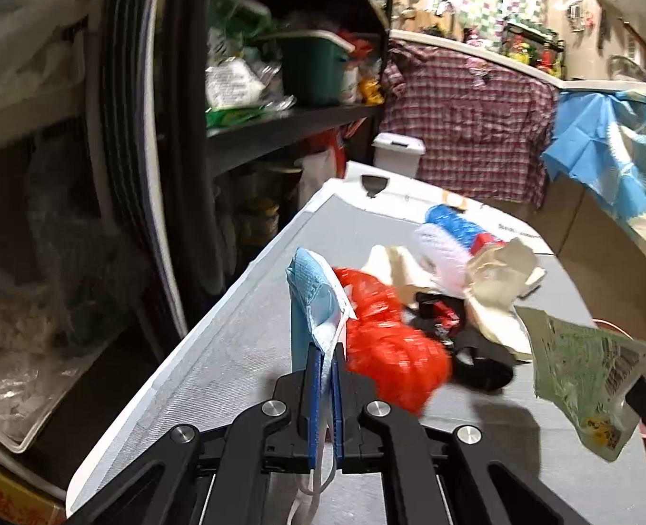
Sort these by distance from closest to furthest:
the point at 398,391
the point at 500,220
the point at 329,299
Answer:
the point at 329,299
the point at 398,391
the point at 500,220

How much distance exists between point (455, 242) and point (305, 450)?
1.007ft

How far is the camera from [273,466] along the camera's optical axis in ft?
0.204

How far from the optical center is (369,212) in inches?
18.91

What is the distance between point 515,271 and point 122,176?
0.416m

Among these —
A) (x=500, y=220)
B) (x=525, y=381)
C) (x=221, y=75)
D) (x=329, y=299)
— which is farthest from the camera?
(x=500, y=220)

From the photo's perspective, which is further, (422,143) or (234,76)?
(422,143)

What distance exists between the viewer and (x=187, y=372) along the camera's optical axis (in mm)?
196

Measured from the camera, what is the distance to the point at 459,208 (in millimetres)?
513

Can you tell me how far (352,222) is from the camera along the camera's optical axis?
16.90 inches

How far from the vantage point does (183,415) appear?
166 millimetres

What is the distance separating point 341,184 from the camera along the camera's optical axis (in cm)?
56.6

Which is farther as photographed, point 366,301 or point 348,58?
point 348,58

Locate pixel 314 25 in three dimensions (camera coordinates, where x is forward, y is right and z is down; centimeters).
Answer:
(64.6, -2.8, -69.3)

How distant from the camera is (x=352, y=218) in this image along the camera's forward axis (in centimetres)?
44.2

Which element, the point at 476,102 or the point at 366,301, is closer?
the point at 366,301

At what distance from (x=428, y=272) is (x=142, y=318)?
1.217 ft

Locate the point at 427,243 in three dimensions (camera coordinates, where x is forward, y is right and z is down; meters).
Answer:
(0.314, 0.117, -0.022)

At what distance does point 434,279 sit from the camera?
1.031 ft

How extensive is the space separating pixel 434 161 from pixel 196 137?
118.3 cm

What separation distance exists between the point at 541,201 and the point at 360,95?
0.912 m

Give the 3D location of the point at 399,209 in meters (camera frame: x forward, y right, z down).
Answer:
(0.504, 0.135, -0.095)

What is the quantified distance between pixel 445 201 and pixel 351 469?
0.542 m
